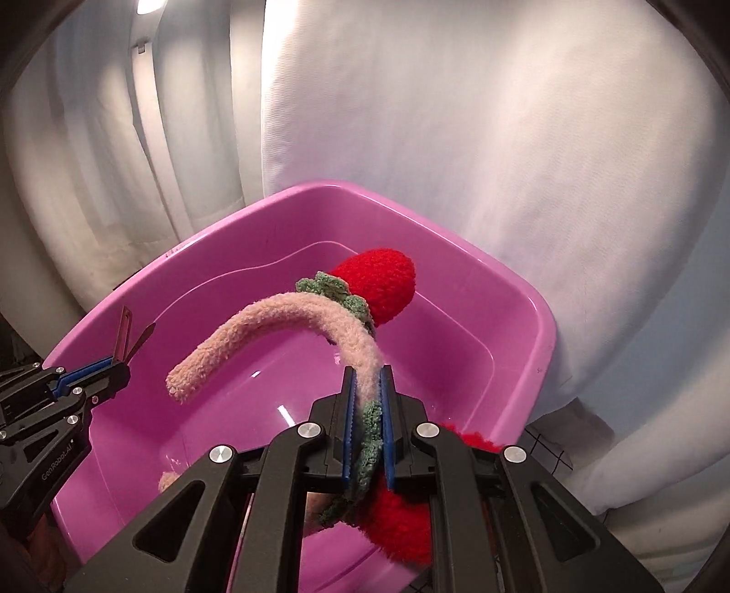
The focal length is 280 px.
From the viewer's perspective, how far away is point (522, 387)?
13.0 centimetres

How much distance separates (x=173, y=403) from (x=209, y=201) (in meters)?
0.335

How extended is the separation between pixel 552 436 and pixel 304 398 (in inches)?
12.42

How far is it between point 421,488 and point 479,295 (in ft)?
0.542

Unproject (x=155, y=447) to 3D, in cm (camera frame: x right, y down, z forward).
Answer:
(-24.7, 16.0, 23.0)

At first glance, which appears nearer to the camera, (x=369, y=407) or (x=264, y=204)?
(x=369, y=407)

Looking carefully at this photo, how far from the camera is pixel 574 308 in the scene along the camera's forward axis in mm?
141

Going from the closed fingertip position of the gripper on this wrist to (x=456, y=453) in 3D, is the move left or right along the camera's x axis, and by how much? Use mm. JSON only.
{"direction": "right", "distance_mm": 24}

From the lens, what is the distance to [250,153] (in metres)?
0.339

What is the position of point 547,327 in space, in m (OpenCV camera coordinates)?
(0.117, 0.011, 0.155)

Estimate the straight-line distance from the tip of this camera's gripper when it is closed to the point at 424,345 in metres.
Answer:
0.160

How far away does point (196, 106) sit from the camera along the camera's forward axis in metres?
0.268

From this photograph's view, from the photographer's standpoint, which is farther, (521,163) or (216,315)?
(216,315)

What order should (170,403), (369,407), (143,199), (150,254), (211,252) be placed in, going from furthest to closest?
(150,254) > (143,199) > (170,403) > (211,252) > (369,407)

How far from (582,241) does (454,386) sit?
0.189m

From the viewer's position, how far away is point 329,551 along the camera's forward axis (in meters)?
0.199

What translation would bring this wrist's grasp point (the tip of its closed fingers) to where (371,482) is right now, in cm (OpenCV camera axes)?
(0.1, 2.7, -3.9)

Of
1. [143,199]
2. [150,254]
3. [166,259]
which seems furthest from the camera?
[150,254]

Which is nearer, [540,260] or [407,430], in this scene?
[407,430]

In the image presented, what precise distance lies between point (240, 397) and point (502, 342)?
0.281 m

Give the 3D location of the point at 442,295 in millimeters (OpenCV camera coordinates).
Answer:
(64, -13, 233)

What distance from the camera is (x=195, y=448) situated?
0.252 meters

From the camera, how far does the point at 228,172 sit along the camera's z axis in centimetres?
39.9

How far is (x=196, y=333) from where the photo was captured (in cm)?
23.1

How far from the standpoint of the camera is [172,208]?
1.104ft

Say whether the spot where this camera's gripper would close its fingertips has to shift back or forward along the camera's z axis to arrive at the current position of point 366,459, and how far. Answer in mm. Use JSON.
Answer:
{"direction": "back", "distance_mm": 35}

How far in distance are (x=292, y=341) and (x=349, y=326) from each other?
23.5 cm
